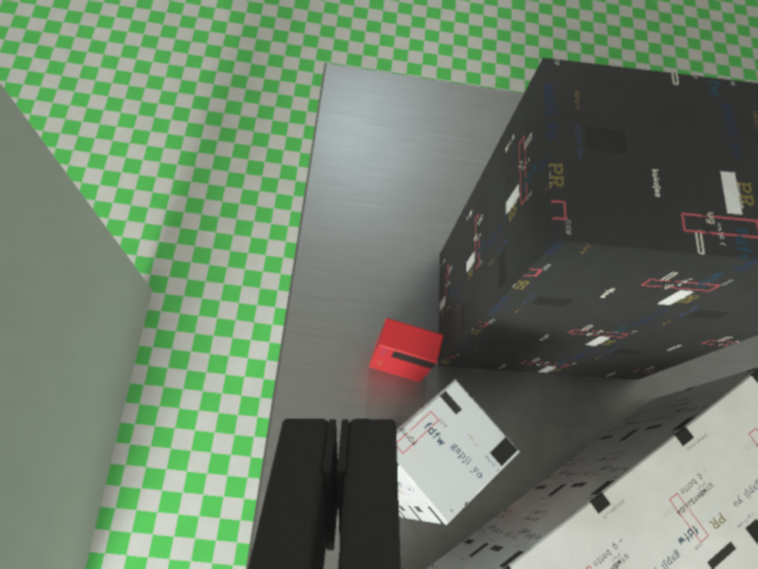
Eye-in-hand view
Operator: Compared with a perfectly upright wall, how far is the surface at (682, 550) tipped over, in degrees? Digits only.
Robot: 90
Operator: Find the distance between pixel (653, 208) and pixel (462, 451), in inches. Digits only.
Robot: 5
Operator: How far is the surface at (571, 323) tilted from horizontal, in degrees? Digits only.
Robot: 90
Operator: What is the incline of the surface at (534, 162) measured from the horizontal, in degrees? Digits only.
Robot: 90
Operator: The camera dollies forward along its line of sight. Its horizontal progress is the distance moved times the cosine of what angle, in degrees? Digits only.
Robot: 69
